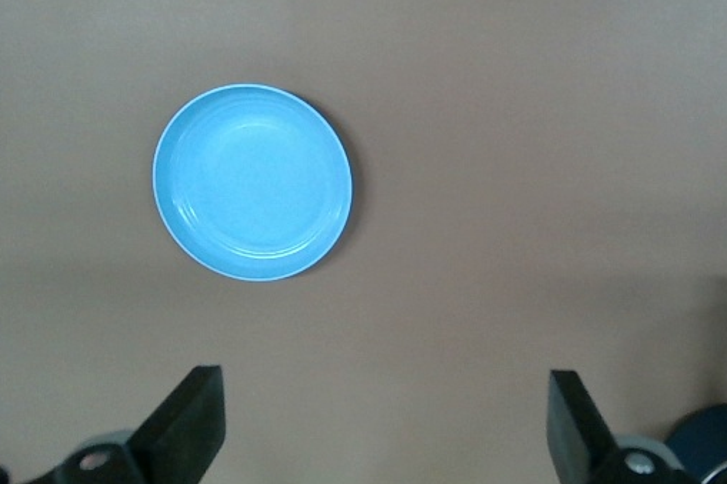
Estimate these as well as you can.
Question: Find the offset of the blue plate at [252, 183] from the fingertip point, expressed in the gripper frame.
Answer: 16.4 cm left, 1.2 cm up, 40.3 cm forward

